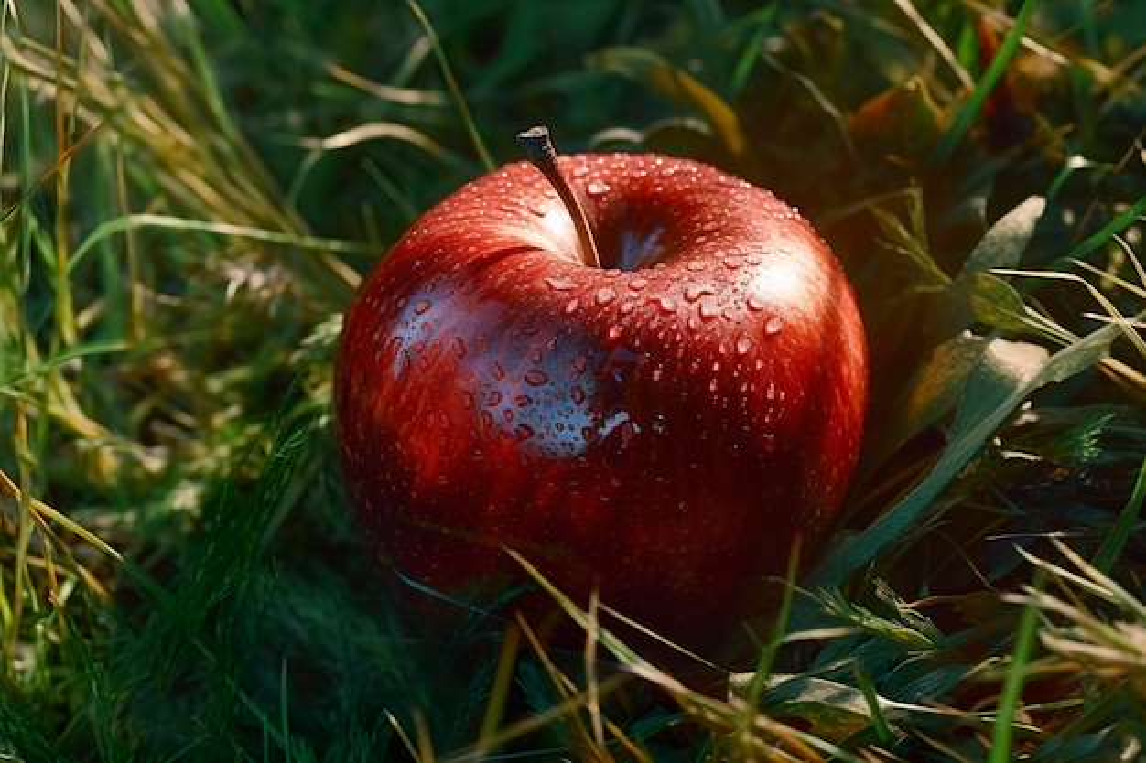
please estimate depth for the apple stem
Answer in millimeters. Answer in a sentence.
The camera is separated from the apple stem by 298 millimeters.

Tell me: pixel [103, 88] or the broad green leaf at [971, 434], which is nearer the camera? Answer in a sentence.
Out of pixel [103, 88] and the broad green leaf at [971, 434], closest to the camera is the broad green leaf at [971, 434].

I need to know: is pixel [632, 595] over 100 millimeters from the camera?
Yes

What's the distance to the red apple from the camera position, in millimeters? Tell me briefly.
The red apple is at a depth of 276 millimeters.

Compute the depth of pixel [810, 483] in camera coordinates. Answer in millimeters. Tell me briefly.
From the lens, pixel [810, 483] is about 288 millimeters away.

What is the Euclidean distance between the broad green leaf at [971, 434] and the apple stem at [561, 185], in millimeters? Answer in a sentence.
The segment joining the broad green leaf at [971, 434] and the apple stem at [561, 185] has a length of 73 millimeters.

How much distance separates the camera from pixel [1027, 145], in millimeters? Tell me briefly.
Measured from the camera, pixel [1027, 145] is 351 millimeters away.

